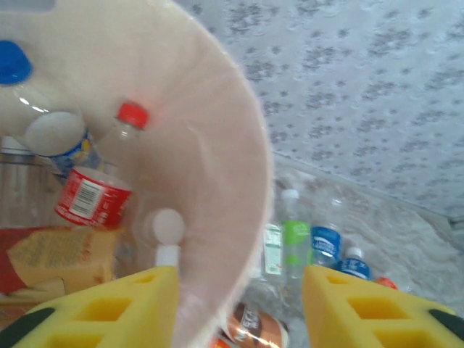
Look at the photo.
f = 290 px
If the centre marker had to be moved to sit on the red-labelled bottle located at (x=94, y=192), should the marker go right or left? left
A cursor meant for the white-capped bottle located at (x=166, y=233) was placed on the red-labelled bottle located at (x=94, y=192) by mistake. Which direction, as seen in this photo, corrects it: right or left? right
